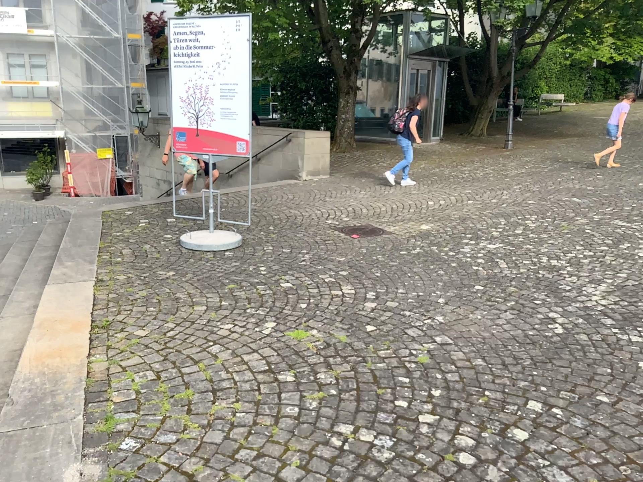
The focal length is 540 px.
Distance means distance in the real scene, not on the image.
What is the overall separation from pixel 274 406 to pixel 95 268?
2.84 meters

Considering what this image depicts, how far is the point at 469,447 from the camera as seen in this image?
7.57 feet

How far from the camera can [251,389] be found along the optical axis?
8.98 ft

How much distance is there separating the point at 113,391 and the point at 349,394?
118cm

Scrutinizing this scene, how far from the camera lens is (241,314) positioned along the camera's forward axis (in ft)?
12.1

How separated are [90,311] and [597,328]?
3411 millimetres

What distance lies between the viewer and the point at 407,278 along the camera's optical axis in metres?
4.56

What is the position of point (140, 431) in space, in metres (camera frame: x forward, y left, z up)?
(2.35, 0.77, -0.83)

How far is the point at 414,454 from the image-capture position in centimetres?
225

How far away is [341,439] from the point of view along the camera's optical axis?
7.65ft

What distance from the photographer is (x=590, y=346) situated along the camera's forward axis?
3.30 meters

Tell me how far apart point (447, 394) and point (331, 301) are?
4.67ft

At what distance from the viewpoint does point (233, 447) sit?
7.41ft

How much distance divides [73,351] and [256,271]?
1843 mm

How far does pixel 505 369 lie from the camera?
3.00m

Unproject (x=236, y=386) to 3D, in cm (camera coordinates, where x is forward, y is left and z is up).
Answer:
(276, 41, -75)

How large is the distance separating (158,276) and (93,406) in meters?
2.06

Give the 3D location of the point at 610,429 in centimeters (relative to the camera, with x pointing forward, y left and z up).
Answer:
(245, -135, -86)
